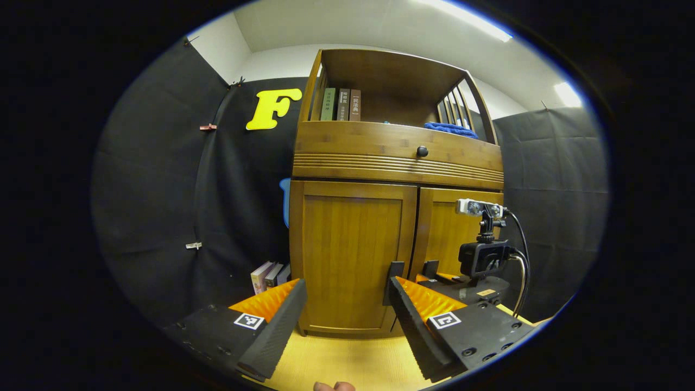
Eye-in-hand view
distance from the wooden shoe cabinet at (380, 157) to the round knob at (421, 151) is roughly 3.8 inches
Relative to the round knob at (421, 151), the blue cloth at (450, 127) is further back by 3.8 inches.
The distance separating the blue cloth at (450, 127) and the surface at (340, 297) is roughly 26.2 inches.
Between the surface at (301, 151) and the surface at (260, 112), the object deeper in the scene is the surface at (260, 112).
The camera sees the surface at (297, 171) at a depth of 14.6 inches.
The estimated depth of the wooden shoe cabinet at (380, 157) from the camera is 14.7 inches.
